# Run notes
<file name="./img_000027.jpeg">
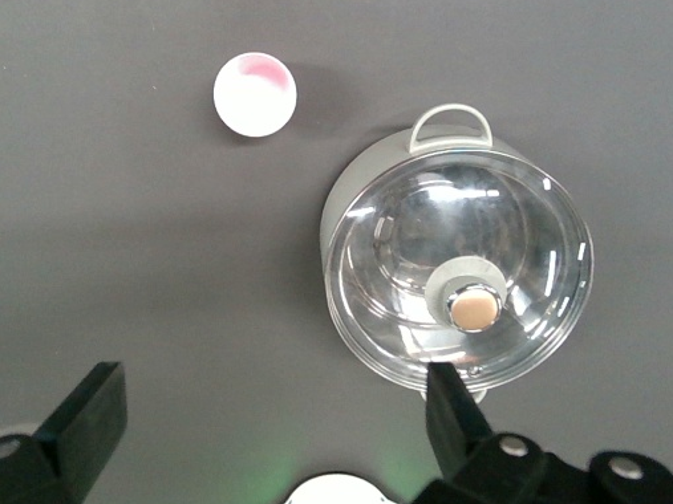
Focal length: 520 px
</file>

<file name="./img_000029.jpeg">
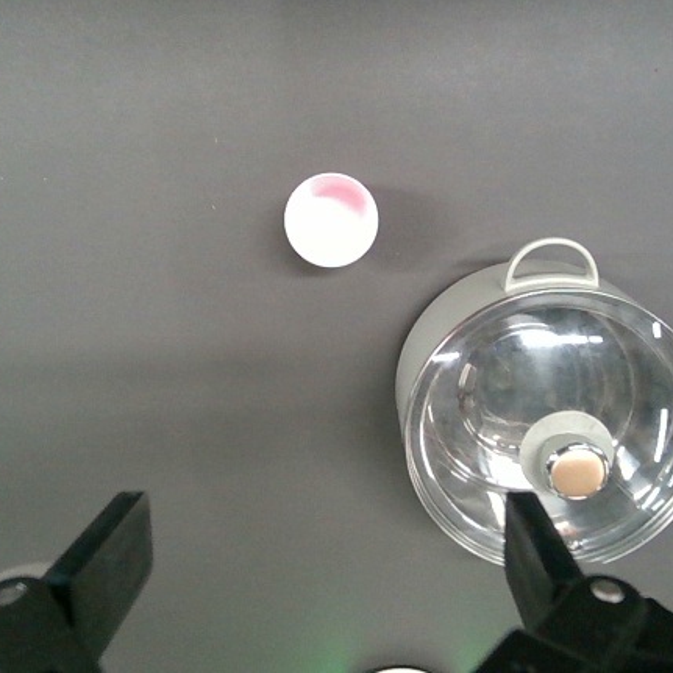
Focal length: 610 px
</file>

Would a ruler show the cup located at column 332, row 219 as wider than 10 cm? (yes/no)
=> No
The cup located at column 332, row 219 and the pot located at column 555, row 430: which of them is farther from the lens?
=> That would be the cup.
